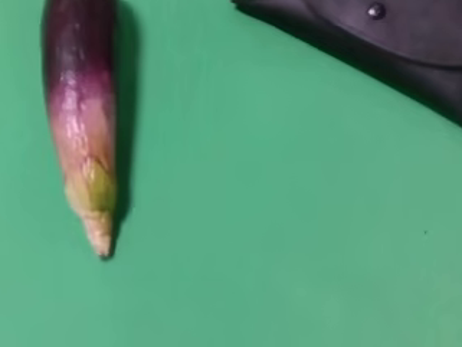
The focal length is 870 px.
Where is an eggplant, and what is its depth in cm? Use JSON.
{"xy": [81, 7], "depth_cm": 44.6}
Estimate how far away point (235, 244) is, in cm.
40.2
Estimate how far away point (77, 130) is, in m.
0.419
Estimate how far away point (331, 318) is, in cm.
38.2
